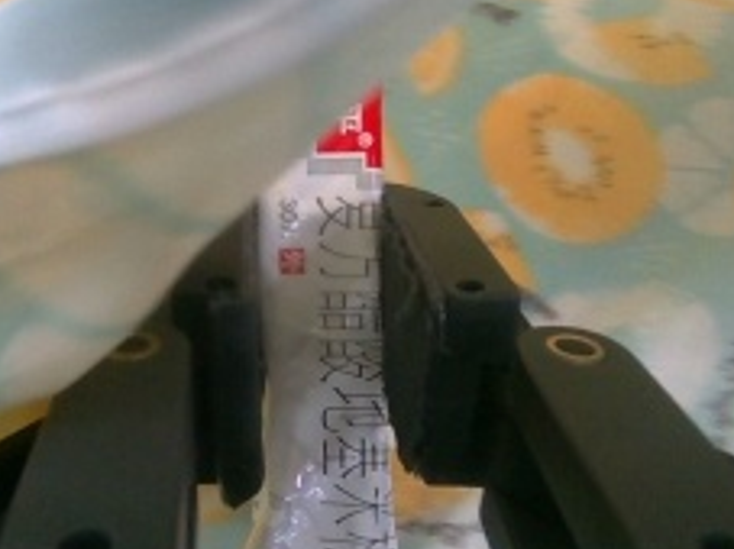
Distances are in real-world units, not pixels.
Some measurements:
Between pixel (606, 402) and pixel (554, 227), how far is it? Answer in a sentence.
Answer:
The Euclidean distance from pixel (554, 227) to pixel (606, 402) measures 11.6 centimetres.
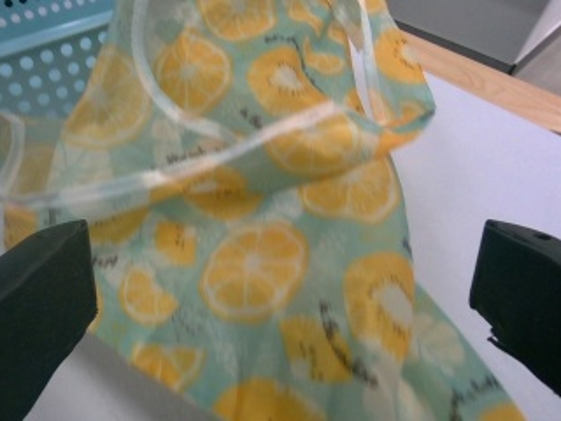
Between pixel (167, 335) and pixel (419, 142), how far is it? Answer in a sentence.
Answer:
The Euclidean distance from pixel (419, 142) to pixel (167, 335) measures 25.9 centimetres.
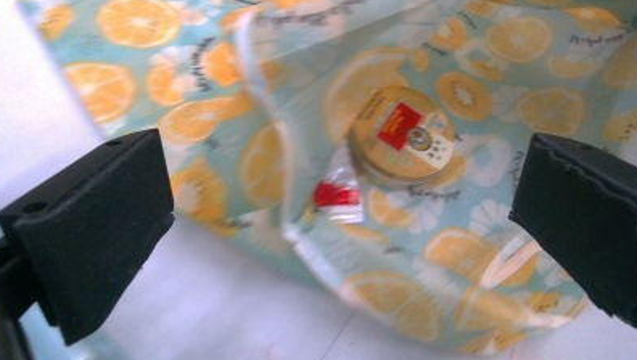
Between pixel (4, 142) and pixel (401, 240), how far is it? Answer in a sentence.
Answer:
The Euclidean distance from pixel (401, 240) to pixel (4, 142) measures 23.6 centimetres.
